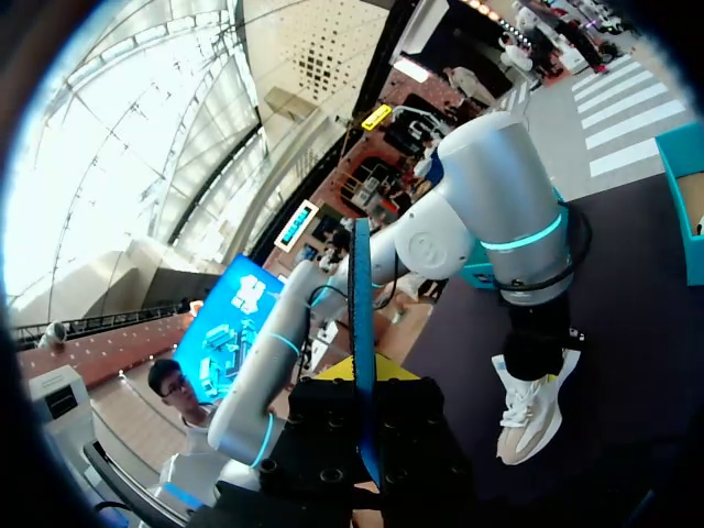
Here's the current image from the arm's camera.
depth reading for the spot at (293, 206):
22.6 feet
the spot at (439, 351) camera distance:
2.6 feet
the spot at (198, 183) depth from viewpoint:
14.1 feet
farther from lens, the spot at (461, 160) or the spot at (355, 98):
The spot at (355, 98)
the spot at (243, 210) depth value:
19.0 feet
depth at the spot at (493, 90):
13.3 feet
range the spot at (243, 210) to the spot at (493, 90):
25.3 feet
